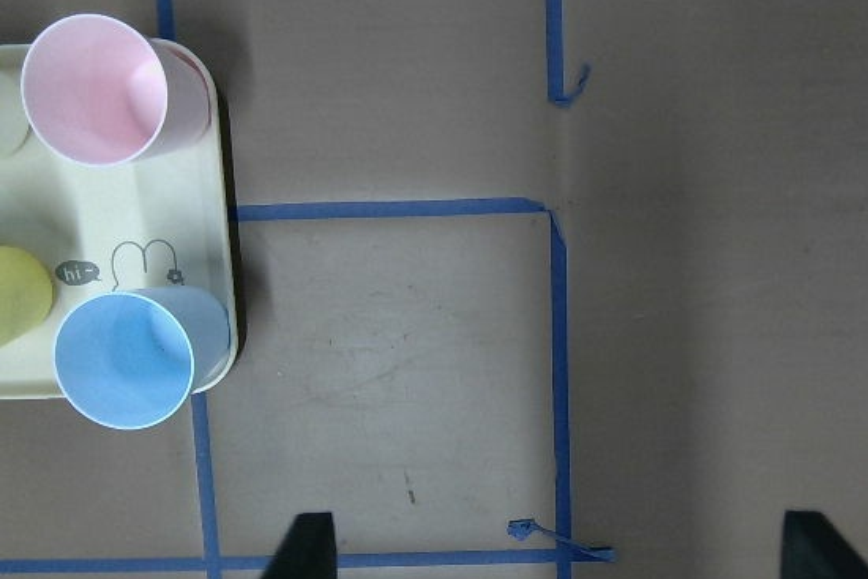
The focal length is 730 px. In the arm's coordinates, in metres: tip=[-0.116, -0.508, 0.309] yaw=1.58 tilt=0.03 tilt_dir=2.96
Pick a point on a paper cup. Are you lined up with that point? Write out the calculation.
Paper cup: at (131, 351)
Going straight down, the gripper lands at: (529, 308)
Error right in the image ≈ -0.245 m
Error up in the image ≈ -0.016 m
Image right, in the arm's axes = (cos(yaw), sin(yaw)) = (cos(1.58), sin(1.58)) = (-0.009, 1.000)
Image up, in the arm's axes = (-sin(yaw), cos(yaw)) = (-1.000, -0.009)
Move = error right · image right + error up · image up = -0.245 · (-0.009, 1.000) + (-0.016) · (-1.000, -0.009) = (0.018, -0.245) m
New position = tip + move = (-0.116, -0.508) + (0.018, -0.245) = (-0.098, -0.753) m
Distance to move = √(0.018² + (-0.245)²) = 0.246 m
Lined up (within 0.02 m)? 0.246 ≥ 0.02, so no
